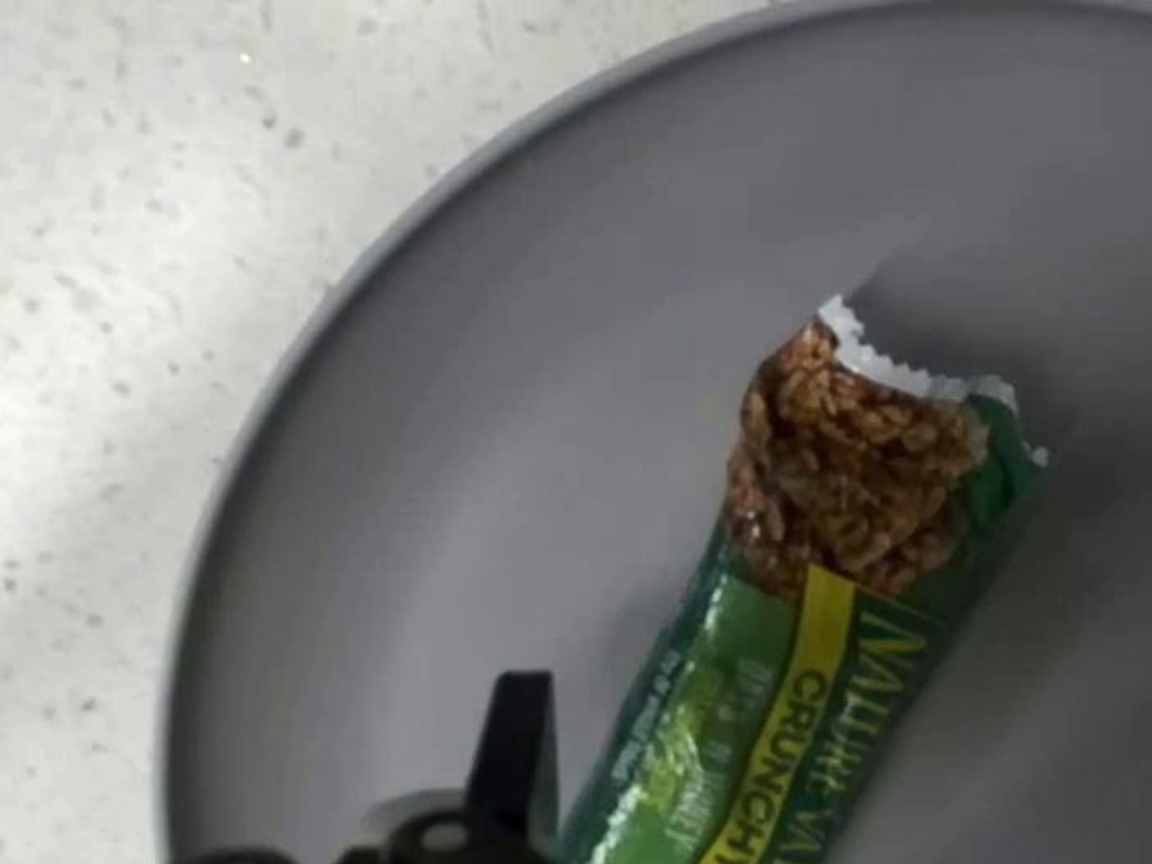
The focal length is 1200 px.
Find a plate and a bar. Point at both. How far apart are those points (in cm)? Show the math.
Plate: pixel (415, 527), depth ≈ 19.9 cm
Bar: pixel (772, 707), depth ≈ 18.3 cm
Difference across the image ≈ 6.4 cm
Depth difference = 19.9 - 18.3 = 1.6 cm
Straight-line distance = √(difference across the image² + depth difference²) = √(6.4² + 1.6²) = 6.6 cm
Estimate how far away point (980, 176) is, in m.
0.192
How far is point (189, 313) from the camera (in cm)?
19.2
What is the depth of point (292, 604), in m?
0.196
